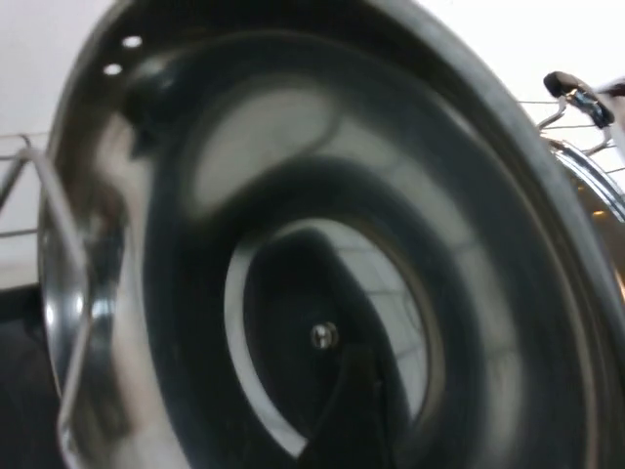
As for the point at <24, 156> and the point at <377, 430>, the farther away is the point at <24, 156>.
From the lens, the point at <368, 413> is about 0.085 m away.
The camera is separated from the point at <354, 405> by 0.088 m.
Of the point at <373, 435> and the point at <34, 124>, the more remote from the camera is the point at <34, 124>.
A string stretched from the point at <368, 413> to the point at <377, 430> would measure 0.005 m.
